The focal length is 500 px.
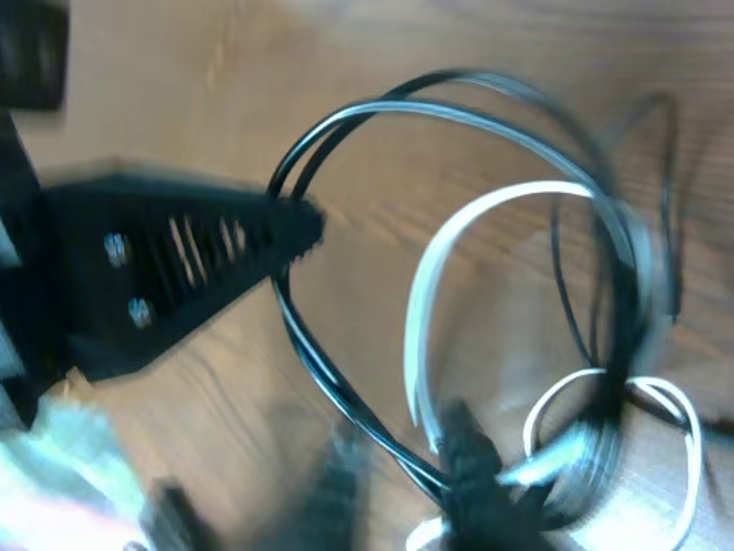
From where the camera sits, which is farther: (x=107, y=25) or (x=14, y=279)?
(x=107, y=25)

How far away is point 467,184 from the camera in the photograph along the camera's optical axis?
41.4 cm

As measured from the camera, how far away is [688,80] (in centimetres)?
30.2

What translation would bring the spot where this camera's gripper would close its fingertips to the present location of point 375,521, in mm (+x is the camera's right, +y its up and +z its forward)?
(3, -166, 310)

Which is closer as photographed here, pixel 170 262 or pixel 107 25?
pixel 170 262

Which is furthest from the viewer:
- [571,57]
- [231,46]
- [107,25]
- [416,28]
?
[231,46]

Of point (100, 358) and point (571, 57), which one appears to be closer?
point (100, 358)

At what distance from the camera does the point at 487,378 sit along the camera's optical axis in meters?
0.36

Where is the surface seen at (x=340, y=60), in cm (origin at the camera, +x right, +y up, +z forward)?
(-3.1, 25.9, 59.7)

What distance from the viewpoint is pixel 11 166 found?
156 mm

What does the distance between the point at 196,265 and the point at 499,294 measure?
0.845ft

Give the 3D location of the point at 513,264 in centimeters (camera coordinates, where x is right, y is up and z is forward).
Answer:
(11.0, 0.9, 36.5)

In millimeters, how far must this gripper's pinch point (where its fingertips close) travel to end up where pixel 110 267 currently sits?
107

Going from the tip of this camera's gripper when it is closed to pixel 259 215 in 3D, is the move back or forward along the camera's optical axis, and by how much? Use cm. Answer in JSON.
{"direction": "forward", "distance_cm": 7.1}

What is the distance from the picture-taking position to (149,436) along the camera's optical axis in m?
0.74

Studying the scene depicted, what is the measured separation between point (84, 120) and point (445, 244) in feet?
2.19

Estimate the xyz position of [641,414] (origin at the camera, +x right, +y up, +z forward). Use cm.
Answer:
(16.1, -8.1, 28.1)

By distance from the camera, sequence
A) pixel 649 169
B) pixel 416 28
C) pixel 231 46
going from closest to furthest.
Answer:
1. pixel 649 169
2. pixel 416 28
3. pixel 231 46

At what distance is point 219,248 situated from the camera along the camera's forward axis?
0.16 meters

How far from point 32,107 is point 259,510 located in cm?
46.1

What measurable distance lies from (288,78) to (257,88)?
82 mm

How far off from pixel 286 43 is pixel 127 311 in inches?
25.65

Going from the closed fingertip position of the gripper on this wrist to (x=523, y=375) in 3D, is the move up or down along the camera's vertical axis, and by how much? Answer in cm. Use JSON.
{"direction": "down", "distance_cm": 3.5}

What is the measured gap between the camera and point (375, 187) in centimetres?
49.8

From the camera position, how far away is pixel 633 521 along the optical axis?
0.27 meters

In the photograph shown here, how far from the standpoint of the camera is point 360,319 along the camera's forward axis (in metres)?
0.47

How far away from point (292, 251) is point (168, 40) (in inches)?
31.92
